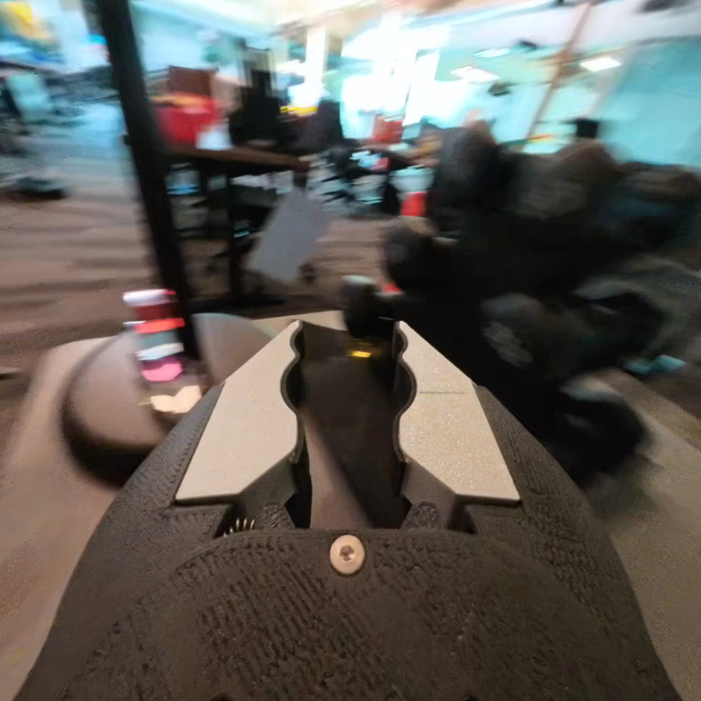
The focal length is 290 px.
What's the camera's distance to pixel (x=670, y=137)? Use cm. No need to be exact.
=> 417 centimetres
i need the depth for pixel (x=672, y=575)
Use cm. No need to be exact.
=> 28 centimetres
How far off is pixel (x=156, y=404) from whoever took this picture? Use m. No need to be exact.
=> 0.28 metres
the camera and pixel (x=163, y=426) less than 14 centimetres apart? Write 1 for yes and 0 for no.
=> 0
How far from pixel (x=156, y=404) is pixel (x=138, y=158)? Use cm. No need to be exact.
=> 20 centimetres
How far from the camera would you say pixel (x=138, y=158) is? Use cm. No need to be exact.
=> 20 centimetres
